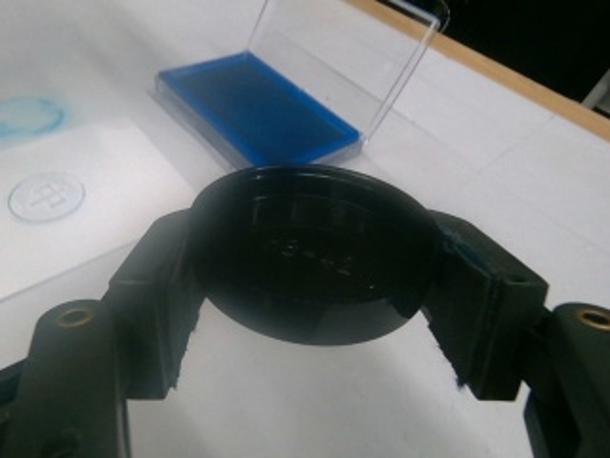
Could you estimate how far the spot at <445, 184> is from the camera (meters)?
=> 0.297 meters.
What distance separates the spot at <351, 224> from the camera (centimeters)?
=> 9.5 centimeters.
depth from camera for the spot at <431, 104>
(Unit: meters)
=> 0.373 meters.
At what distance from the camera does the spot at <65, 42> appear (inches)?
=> 13.0 inches.
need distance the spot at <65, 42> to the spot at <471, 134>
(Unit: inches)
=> 13.6 inches.
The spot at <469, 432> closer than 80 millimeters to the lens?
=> No.
